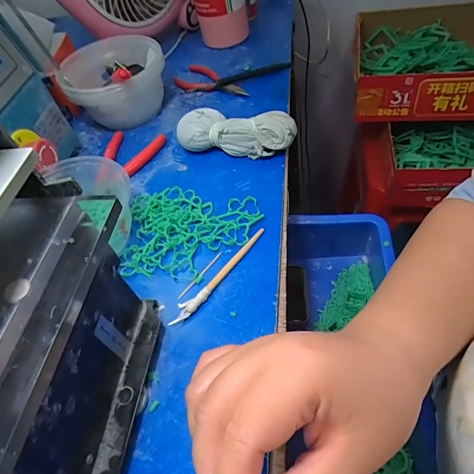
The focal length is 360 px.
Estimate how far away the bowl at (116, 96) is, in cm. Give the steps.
Opposite edges: (57, 80), (162, 80)
Real size ≈ 14.1 cm
Apparent size = 162 − 57 = 105 px
Depth = focal length × real size / apparent size = 360 × 14.1 / 105 = 48.3 cm
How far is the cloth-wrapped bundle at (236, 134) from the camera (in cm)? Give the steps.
Opposite edges: (176, 131), (296, 135)
Real size ≈ 13.9 cm
Apparent size = √((296 − 176)² + (135 − 131)²) = 120 px
Depth = focal length × real size / apparent size = 360 × 13.9 / 120 = 41.7 cm
